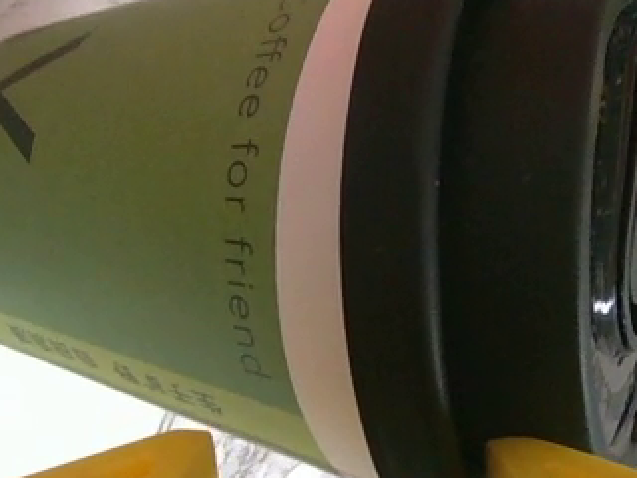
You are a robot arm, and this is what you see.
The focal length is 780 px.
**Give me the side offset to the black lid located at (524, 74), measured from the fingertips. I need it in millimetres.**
17mm to the right

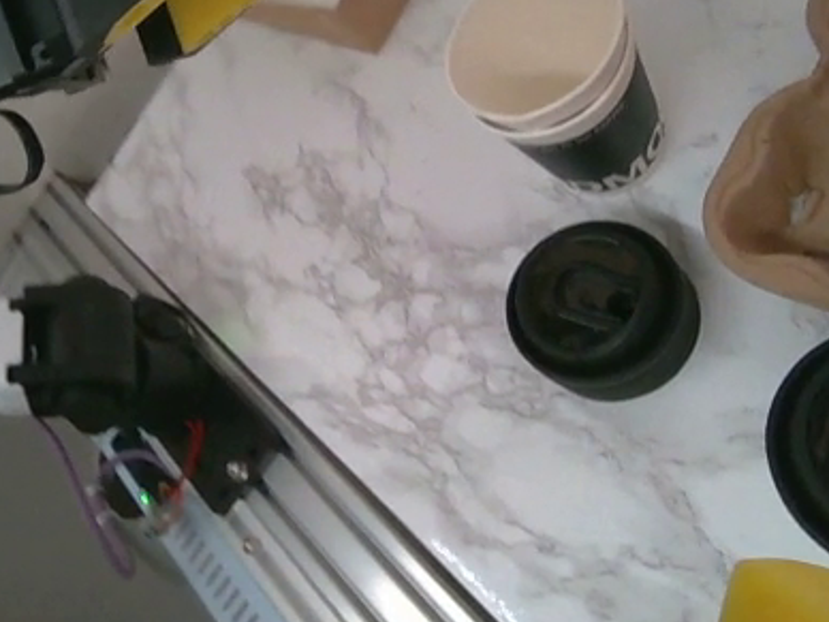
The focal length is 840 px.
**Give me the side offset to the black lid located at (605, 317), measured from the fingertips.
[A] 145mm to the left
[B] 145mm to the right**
B

